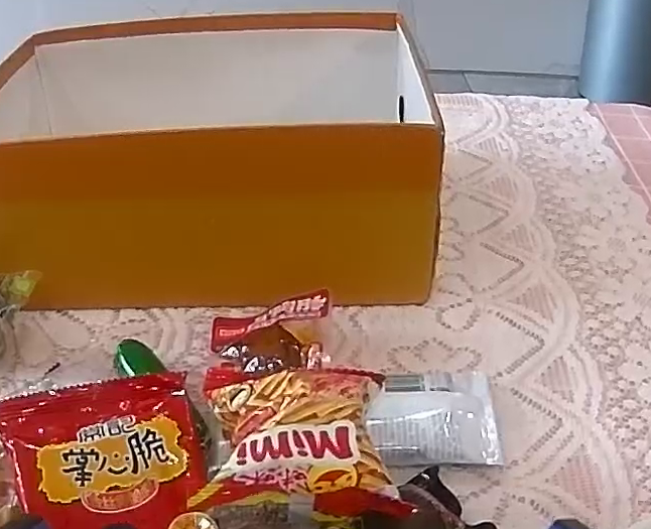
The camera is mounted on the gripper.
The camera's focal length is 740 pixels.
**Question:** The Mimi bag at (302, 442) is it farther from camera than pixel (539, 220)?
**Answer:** No.

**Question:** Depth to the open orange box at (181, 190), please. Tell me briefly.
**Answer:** Its depth is about 39.4 cm.

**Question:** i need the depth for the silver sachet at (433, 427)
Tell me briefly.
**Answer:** About 34.6 cm.

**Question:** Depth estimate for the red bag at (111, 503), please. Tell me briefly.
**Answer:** It's roughly 28.6 cm from the lens.

